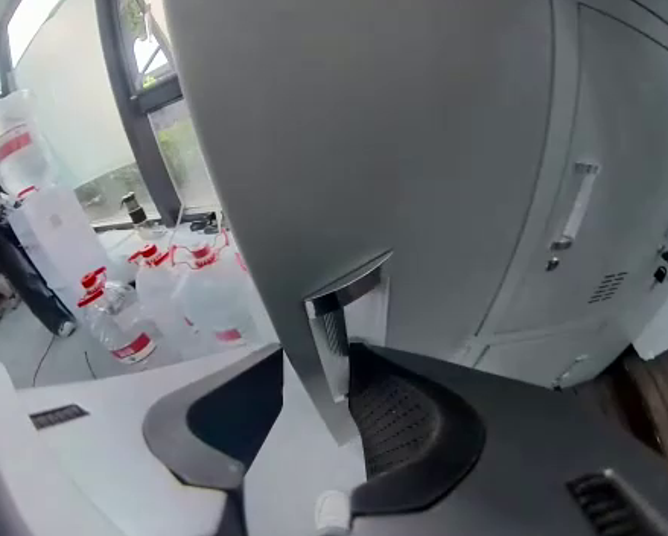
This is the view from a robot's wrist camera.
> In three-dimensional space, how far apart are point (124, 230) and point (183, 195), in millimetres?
570 millimetres.
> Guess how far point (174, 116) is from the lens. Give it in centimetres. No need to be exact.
82 centimetres.
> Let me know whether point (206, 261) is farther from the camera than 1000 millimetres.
No.
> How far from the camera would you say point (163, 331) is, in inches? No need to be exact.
32 inches.
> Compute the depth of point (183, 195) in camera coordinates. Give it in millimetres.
1123 millimetres.
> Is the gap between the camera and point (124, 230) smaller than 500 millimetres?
No.
